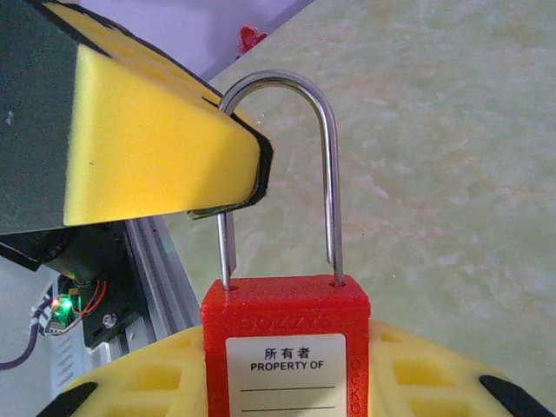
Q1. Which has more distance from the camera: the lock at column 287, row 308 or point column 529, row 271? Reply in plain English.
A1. In this photo, of point column 529, row 271 and the lock at column 287, row 308, the more distant one is point column 529, row 271.

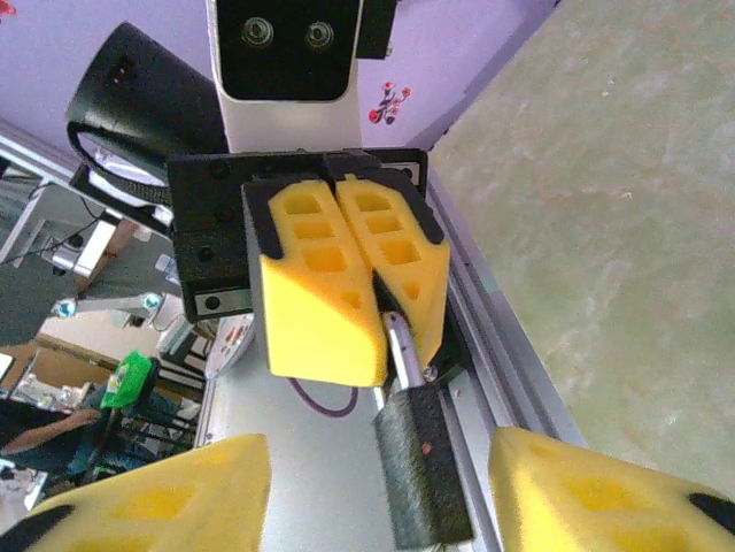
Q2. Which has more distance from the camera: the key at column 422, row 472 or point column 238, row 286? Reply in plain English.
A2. In this photo, of point column 238, row 286 and the key at column 422, row 472, the more distant one is point column 238, row 286.

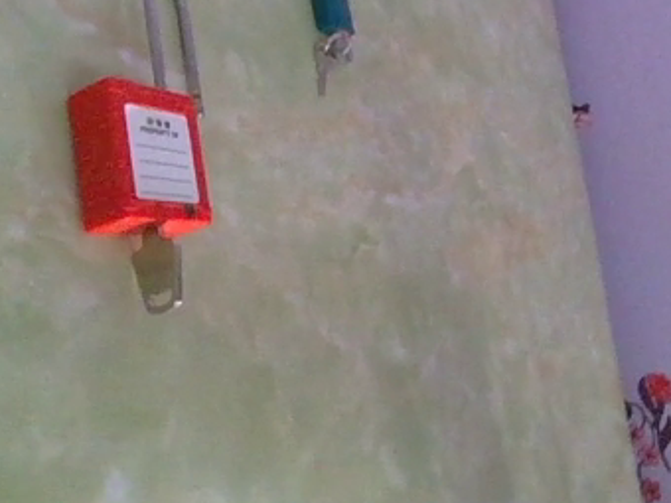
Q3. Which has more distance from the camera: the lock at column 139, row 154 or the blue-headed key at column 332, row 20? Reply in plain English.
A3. In this photo, of the blue-headed key at column 332, row 20 and the lock at column 139, row 154, the more distant one is the blue-headed key.

